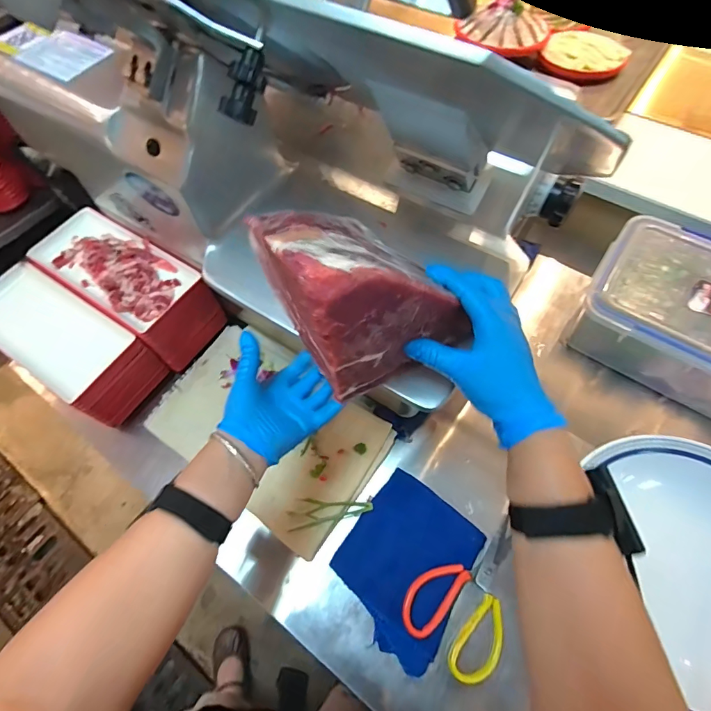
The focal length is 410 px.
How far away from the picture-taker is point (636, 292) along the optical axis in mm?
568

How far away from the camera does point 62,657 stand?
0.27 m

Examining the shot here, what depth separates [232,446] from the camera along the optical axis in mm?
385

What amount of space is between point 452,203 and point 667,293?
1.060ft

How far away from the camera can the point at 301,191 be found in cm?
55.3

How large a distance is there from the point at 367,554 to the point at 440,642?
130 millimetres

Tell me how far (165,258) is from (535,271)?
24.94 inches

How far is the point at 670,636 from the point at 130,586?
1.863 ft

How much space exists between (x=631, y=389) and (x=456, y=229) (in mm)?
407

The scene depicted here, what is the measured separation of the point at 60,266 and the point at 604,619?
79.8cm

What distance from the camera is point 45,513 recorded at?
1.31 m

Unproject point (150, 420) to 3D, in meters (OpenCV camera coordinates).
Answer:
(-0.315, 0.100, 0.632)

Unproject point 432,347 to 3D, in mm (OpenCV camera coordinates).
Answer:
(68, -7, 365)

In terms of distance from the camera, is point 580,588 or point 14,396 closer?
point 580,588

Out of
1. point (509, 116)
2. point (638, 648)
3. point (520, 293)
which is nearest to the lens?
point (638, 648)

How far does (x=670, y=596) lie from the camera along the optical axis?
0.48 m

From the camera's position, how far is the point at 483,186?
0.50m

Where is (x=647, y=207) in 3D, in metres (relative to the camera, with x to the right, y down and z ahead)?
(0.453, -0.230, 0.639)

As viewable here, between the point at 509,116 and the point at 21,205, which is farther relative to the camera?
the point at 21,205

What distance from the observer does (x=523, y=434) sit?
31.8 centimetres

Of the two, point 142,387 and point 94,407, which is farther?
point 142,387

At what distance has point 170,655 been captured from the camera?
44.16 inches

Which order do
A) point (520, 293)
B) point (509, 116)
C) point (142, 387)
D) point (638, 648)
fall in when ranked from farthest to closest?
point (520, 293), point (142, 387), point (509, 116), point (638, 648)
